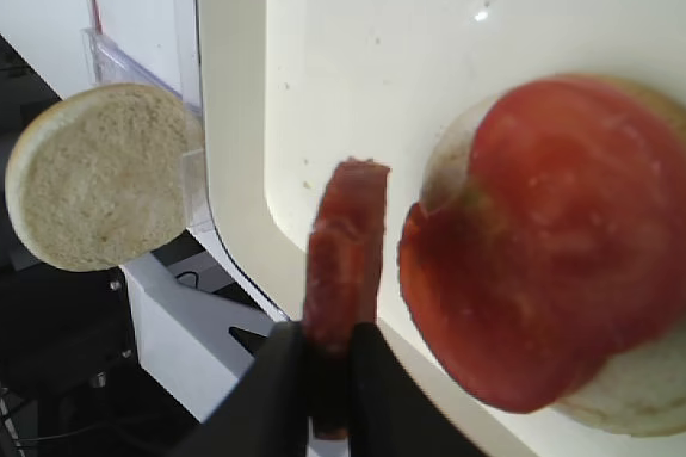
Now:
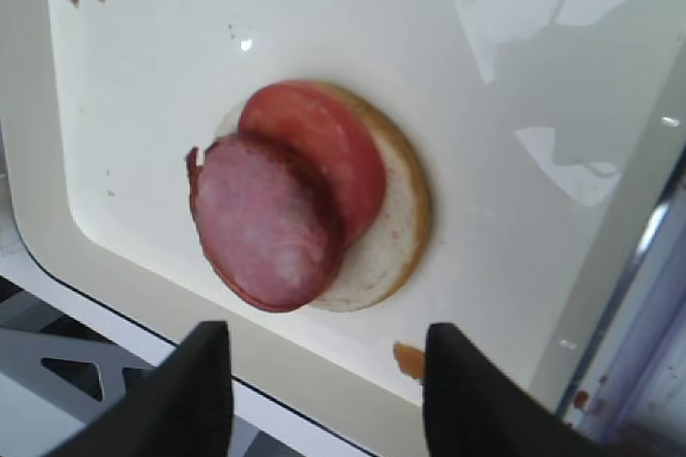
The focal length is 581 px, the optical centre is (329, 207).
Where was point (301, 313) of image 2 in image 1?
hidden
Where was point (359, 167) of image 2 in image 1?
[682, 237]
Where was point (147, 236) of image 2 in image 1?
hidden
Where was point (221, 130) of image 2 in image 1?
[449, 134]
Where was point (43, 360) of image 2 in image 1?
[231, 329]
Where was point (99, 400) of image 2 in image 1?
hidden
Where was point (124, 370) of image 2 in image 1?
hidden
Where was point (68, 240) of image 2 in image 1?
[258, 228]
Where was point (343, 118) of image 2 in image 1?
[666, 150]
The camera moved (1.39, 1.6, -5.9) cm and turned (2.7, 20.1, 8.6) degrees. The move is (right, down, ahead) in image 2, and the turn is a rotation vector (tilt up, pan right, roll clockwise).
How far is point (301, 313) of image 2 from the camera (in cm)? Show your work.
In image 1: hidden, so can't triangulate
Depth: about 24.6 cm
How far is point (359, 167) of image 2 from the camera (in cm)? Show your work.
In image 1: (682, 237)
Lens distortion: small
With the camera's turn undone = (682, 237) rotated by (-2.7, -20.1, -8.6) degrees = (447, 227)
Parallax in x = 447 - 359 = 88 px
Pixels from centre = 447 - 329 = 118 px
Depth = (focal length * move right - pixels from centre * move ahead) / parallax = (581 * 1.39 - 118 * (-5.9)) / 88 = (807.59 - (-696.2)) / 88 = 1503.79 / 88 = 17.1 cm
